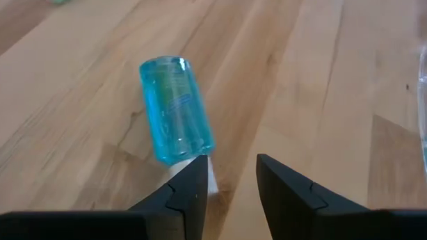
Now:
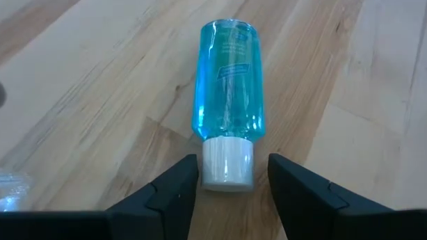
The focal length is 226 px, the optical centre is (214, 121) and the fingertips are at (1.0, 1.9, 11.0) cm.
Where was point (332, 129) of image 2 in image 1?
[263, 146]
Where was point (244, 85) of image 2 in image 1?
[190, 112]
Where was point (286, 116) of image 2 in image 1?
[226, 137]
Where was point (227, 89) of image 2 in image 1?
[178, 119]
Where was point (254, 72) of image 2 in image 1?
[194, 99]
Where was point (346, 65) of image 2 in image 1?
[275, 91]
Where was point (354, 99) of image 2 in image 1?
[280, 120]
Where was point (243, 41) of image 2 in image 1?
[181, 74]
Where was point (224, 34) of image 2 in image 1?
[163, 71]
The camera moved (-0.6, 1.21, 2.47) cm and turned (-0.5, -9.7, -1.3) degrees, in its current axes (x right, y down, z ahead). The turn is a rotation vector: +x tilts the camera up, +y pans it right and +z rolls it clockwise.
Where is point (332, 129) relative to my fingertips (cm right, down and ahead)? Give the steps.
In image 1: (263, 146)
Lens distortion: small
Corrected for the turn = (263, 146) rotated by (0.5, 9.7, 1.3) degrees = (304, 147)
Disparity in x = 304 - 332 = -28 px
Pixels from centre = 304 - 214 = 90 px
Depth = (focal length * move right - pixels from centre * move ahead) / disparity = (226 * (-0.6) - 90 * 2.47) / (-28) = (-135.6 - 222.3) / (-28) = -357.9 / (-28) = 12.8 cm
Right of the camera = (x - centre x) * depth / focal length = (332 - 214) * 12.8 / 226 = 6.7 cm
Down from the camera = (y - centre y) * depth / focal length = (129 - 121) * 12.8 / 226 = 0.5 cm
From the fingertips = (right, down, depth) - fingertips = (6.7, 0.5, 12.8) - (1.0, 1.9, 11.0) = (5.7, -1.4, 1.8) cm
Between the fingers? no
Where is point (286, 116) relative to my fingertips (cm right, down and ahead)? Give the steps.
In image 1: (226, 137)
Lens distortion: small
Corrected for the turn = (226, 137) rotated by (0.5, 9.7, 1.3) degrees = (265, 136)
Disparity in x = 265 - 286 = -21 px
Pixels from centre = 265 - 214 = 51 px
Depth = (focal length * move right - pixels from centre * move ahead) / disparity = (226 * (-0.6) - 51 * 2.47) / (-21) = (-135.6 - 125.97) / (-21) = -261.57 / (-21) = 12.5 cm
Right of the camera = (x - centre x) * depth / focal length = (286 - 214) * 12.5 / 226 = 4.0 cm
Down from the camera = (y - centre y) * depth / focal length = (116 - 121) * 12.5 / 226 = -0.3 cm
From the fingertips = (right, down, depth) - fingertips = (4.0, -0.3, 12.5) - (1.0, 1.9, 11.0) = (3.0, -2.2, 1.5) cm
Between the fingers? no
